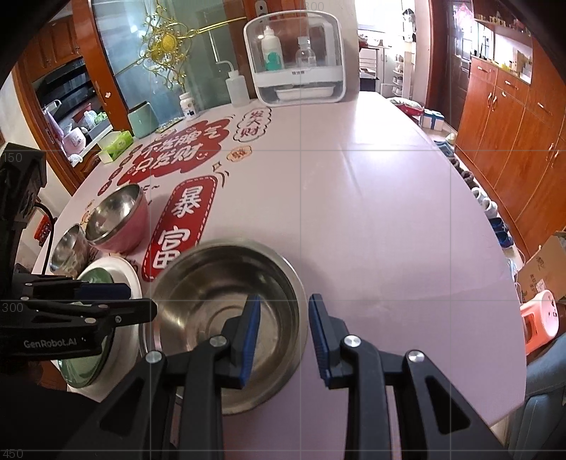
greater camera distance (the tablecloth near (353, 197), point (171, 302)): The tablecloth near (353, 197)
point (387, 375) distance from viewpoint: 0.06 metres
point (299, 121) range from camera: 0.45 metres
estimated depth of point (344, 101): 0.52 metres
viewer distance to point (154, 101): 0.63 metres
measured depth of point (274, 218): 0.27 metres
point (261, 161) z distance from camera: 0.36 metres
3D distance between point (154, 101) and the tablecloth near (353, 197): 0.89 metres
